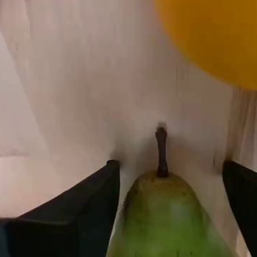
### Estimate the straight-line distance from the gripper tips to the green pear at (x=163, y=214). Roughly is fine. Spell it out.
One inch

